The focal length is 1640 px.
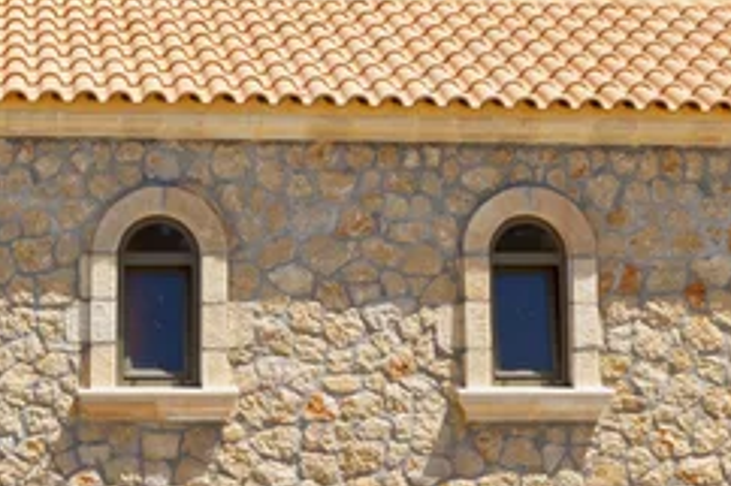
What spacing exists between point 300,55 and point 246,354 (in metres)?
2.34

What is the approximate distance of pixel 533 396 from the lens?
38.2ft

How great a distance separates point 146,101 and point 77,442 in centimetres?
237

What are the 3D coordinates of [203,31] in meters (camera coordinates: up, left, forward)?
(1.64, 1.25, 12.60)

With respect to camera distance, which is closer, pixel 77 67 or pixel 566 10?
pixel 77 67

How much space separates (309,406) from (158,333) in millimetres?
1163

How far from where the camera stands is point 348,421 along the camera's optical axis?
11.5 metres

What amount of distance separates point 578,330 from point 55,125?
394 cm

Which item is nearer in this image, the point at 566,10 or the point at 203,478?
the point at 203,478

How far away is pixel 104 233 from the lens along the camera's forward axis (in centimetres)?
1114

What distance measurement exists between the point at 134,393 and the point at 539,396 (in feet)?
9.24

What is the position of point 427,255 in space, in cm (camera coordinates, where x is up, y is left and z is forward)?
(-8, -43, 1166)

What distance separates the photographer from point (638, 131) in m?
11.9

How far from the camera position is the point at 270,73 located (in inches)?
461

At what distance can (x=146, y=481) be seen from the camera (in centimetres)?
1121

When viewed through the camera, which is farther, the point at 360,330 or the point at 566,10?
the point at 566,10

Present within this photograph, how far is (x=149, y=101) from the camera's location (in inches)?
436

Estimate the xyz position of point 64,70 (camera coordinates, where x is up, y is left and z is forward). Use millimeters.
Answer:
(1210, 2115, 11371)

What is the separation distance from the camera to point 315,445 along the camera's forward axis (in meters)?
11.5

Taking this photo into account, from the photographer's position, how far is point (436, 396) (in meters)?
11.6

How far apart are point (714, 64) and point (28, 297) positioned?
548 cm
